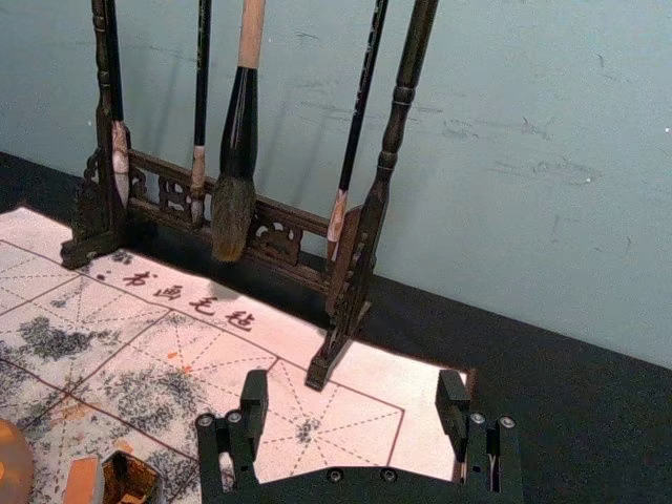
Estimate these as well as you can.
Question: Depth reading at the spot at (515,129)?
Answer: 14.1 inches

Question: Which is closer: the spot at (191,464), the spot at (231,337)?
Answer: the spot at (191,464)

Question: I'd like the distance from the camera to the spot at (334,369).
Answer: 12.5 inches

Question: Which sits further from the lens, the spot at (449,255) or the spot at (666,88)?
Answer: the spot at (449,255)

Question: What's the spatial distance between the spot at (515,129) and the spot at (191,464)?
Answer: 13.9 inches

